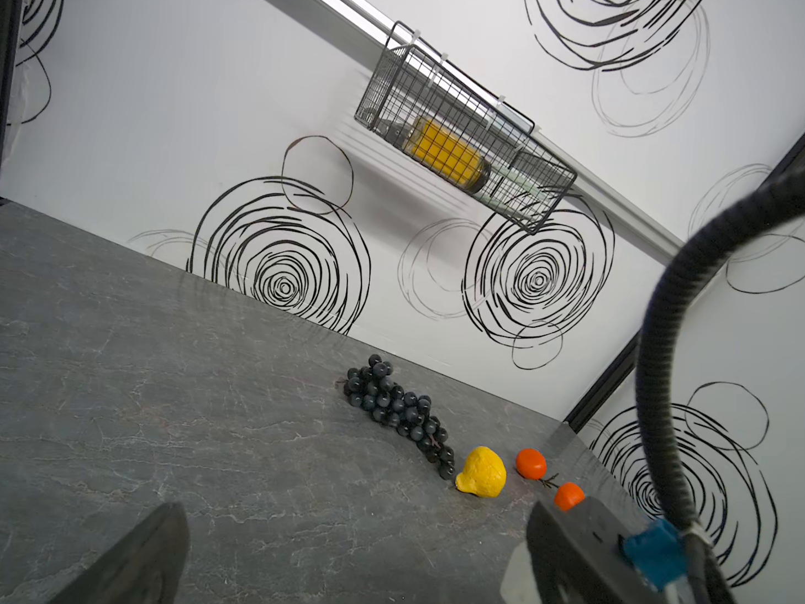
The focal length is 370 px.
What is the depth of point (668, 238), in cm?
71.8
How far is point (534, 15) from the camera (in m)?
0.552
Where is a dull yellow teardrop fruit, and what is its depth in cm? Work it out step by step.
Position in the image: (481, 479)
Edges: (473, 493), (495, 453)
Apparent size = √((495 − 473)² + (493 − 453)²) = 46 px
True size ≈ 5.3 cm
Depth = focal length × true size / apparent size = 370 × 5.3 / 46 = 42.6 cm
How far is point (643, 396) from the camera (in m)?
0.108
